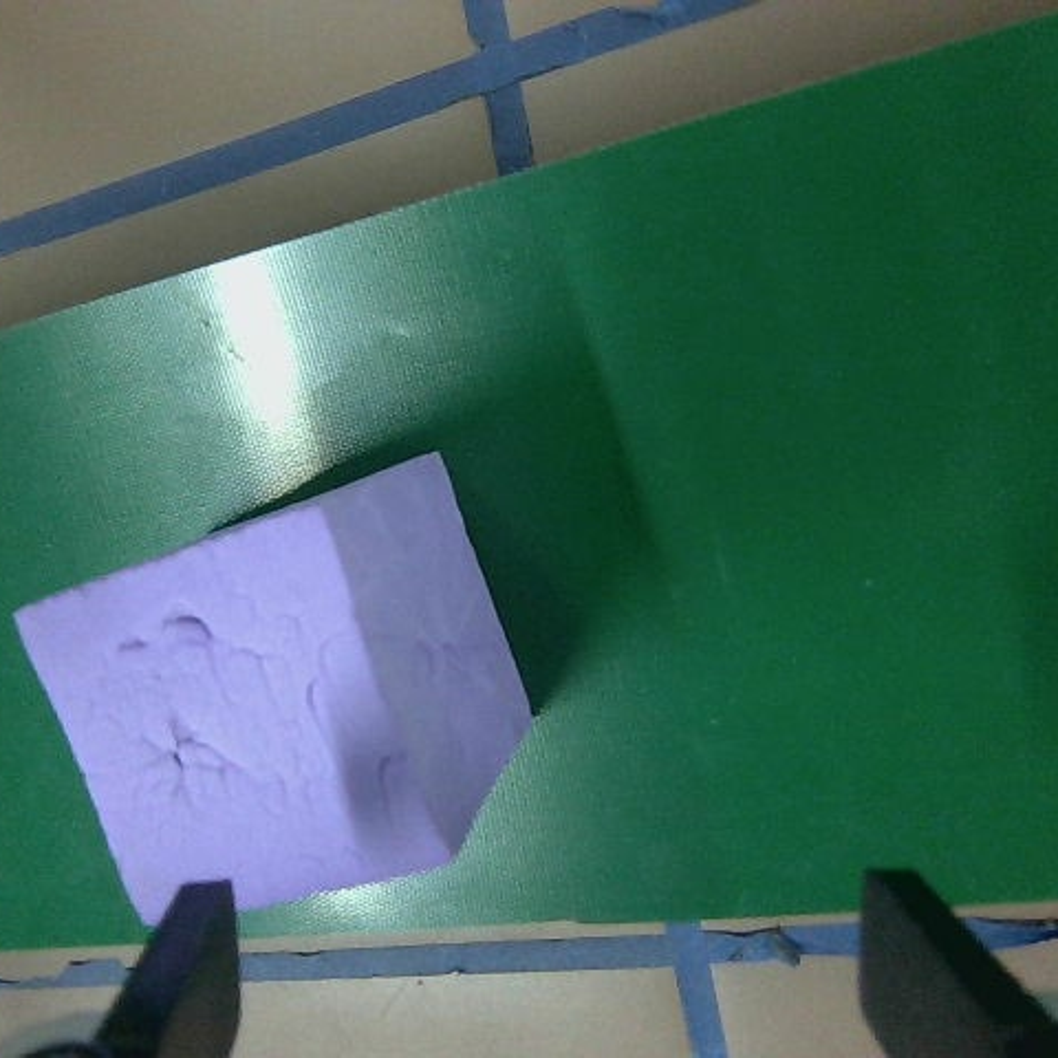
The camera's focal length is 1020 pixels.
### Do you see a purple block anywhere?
yes

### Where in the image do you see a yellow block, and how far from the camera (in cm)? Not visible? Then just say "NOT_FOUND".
NOT_FOUND

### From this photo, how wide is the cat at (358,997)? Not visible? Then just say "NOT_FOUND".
NOT_FOUND

